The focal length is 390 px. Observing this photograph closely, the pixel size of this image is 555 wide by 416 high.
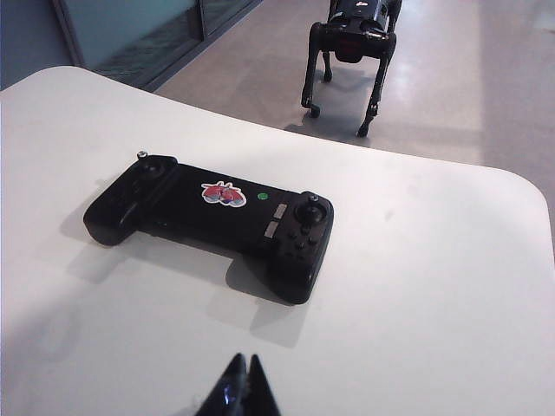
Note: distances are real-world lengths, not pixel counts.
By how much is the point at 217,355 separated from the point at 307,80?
1.355 meters

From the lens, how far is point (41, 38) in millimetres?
1283

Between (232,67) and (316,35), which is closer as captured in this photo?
(316,35)

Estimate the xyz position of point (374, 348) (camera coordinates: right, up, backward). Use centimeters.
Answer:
(7.2, -11.2, -31.1)

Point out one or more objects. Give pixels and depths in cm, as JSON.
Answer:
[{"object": "twin stick", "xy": [314, 205], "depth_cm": 36.4}]

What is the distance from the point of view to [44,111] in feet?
1.734

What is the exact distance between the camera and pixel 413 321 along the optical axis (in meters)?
0.328

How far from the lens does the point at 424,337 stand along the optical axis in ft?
1.044

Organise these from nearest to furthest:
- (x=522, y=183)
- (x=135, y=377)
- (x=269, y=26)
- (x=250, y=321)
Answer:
(x=135, y=377), (x=250, y=321), (x=522, y=183), (x=269, y=26)

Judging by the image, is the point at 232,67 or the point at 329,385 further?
the point at 232,67

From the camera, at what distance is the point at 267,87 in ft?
6.527

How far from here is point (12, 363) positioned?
0.294 m

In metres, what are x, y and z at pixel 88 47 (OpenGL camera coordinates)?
(-0.734, 0.605, -1.502)

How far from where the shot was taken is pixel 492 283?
355mm

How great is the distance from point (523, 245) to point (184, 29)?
2.074m

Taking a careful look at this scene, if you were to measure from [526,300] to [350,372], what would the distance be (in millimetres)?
173

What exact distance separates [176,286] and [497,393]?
26.4cm

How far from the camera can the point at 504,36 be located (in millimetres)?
2504
